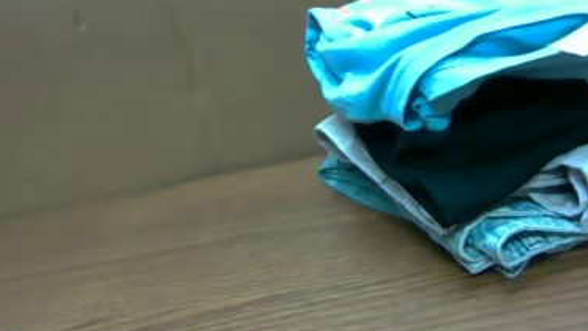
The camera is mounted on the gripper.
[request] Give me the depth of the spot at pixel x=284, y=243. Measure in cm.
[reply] 47.5 cm or so.
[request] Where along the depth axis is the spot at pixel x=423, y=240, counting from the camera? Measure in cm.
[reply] It's about 43.3 cm away.
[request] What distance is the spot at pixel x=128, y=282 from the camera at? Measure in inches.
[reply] Somewhere near 18.5 in.
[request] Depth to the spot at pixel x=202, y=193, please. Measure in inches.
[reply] About 24.1 in from the camera.
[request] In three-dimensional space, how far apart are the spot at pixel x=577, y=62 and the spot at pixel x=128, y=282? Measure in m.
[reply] Best guess: 0.399 m.
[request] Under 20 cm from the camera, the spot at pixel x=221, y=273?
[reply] no
